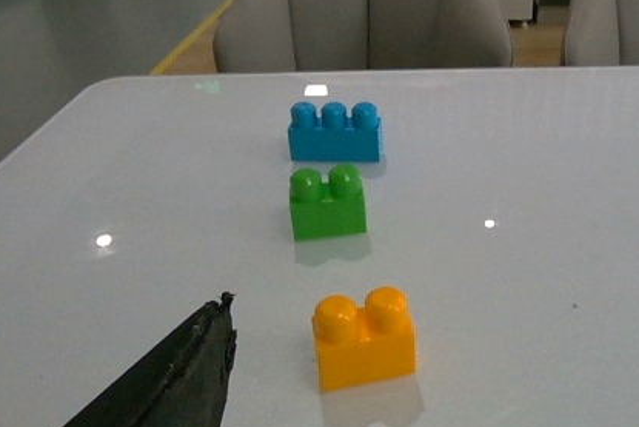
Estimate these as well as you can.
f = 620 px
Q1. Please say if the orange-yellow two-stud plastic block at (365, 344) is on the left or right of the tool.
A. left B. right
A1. A

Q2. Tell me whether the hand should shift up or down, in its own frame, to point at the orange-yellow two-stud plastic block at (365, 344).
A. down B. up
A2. A

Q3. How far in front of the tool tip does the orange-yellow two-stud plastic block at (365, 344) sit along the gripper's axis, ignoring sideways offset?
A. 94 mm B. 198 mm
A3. B

